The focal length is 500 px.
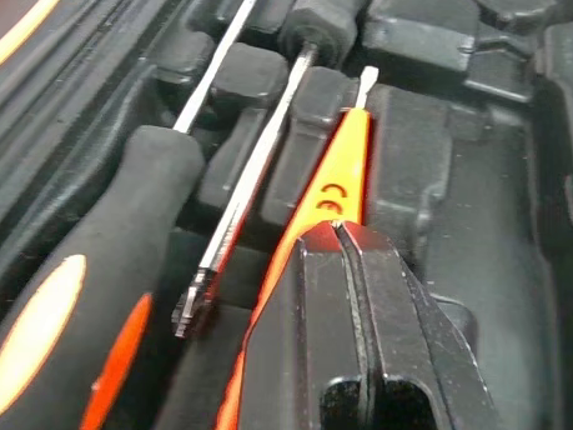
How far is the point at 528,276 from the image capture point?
0.121 m

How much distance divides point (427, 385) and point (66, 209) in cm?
7.9

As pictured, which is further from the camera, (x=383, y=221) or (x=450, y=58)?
(x=450, y=58)

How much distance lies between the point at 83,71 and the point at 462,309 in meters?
0.106

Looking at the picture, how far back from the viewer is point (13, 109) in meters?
0.110

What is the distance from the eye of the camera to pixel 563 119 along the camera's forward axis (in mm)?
135

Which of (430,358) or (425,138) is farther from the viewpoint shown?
(425,138)

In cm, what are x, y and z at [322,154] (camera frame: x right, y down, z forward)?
(0.9, -1.5, 12.1)

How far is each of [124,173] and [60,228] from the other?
0.68 inches

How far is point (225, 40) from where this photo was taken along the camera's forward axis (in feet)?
0.461

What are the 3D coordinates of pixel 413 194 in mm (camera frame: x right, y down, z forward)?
(29, -5, 111)

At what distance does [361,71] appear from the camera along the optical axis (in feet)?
0.503

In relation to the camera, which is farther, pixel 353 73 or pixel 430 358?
pixel 353 73

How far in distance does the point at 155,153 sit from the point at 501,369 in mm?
90

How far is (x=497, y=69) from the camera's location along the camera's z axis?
0.505ft

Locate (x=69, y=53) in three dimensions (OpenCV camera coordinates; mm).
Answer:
(-53, -39, 121)

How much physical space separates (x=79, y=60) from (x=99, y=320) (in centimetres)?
6.8

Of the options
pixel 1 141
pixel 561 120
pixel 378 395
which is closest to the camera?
pixel 378 395

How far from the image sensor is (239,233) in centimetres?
11.0

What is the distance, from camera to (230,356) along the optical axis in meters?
0.091

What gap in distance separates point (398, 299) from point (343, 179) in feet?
0.113

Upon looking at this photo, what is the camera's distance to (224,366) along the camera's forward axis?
3.55 inches

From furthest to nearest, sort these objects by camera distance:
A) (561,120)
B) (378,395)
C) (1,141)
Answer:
(561,120) > (1,141) > (378,395)
